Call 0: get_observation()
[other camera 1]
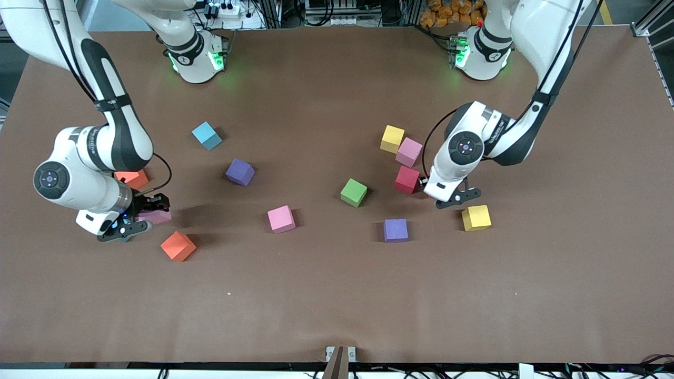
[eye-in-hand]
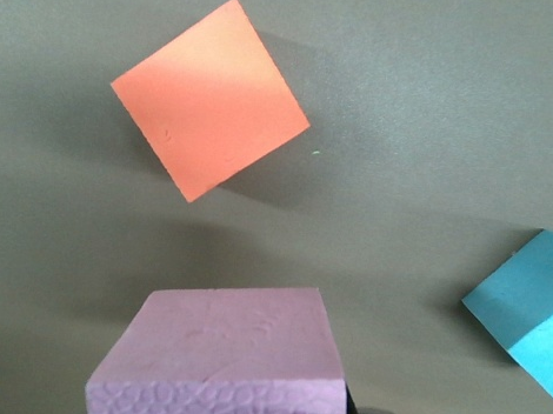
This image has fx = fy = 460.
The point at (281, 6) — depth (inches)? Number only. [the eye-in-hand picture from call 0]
9.1
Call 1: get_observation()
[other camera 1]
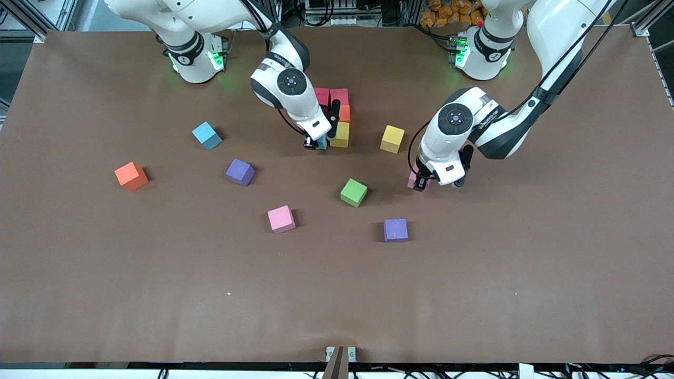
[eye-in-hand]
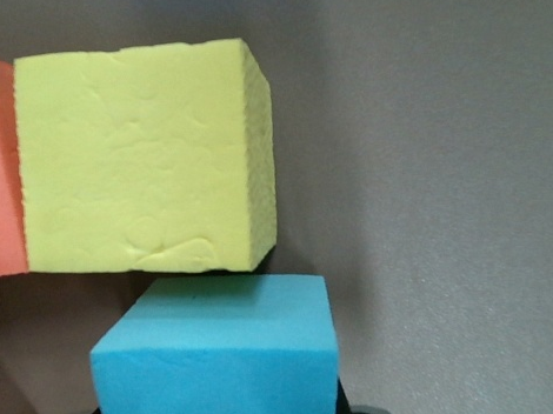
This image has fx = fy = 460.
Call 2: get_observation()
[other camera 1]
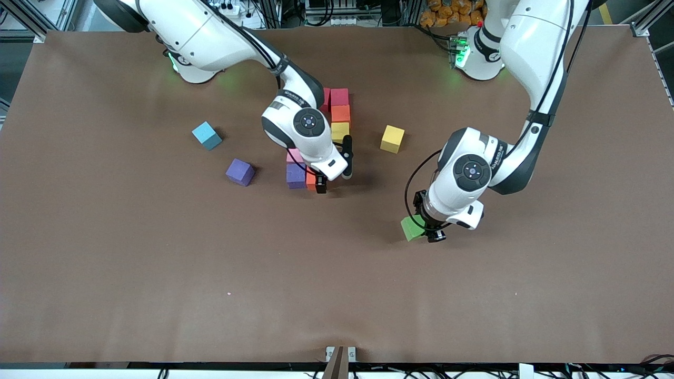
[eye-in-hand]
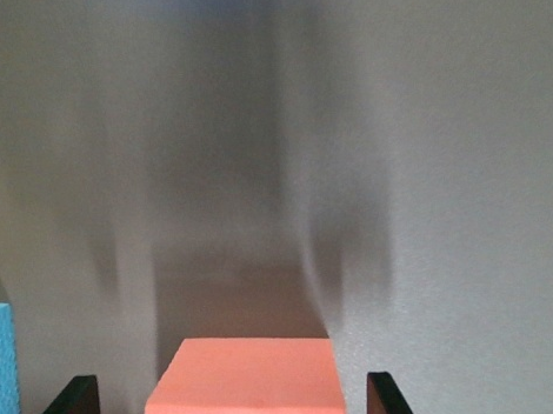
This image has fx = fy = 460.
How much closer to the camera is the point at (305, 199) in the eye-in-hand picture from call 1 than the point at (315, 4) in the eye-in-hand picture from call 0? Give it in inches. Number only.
2.2
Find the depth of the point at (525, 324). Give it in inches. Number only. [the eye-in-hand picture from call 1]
6.6
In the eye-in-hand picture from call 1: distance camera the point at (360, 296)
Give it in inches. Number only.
6.8
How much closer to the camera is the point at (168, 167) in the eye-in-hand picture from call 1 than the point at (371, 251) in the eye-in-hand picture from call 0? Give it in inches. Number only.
5.5
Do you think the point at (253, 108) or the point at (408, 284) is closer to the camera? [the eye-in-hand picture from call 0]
point at (253, 108)
